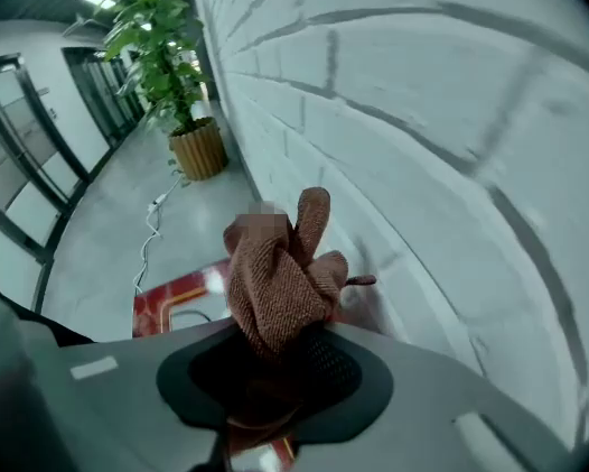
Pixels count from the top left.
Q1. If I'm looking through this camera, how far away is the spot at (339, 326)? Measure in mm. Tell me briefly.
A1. Maybe 68 millimeters.

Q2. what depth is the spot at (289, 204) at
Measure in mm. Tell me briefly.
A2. Around 367 millimeters.

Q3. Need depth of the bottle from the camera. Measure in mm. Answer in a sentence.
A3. This photo doesn't show any bottle.

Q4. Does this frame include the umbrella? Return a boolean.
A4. false

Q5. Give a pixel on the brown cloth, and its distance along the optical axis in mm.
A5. (281, 277), 72 millimeters

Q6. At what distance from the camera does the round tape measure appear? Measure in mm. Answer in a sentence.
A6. I can't tell, because I don't see any round tape measure.

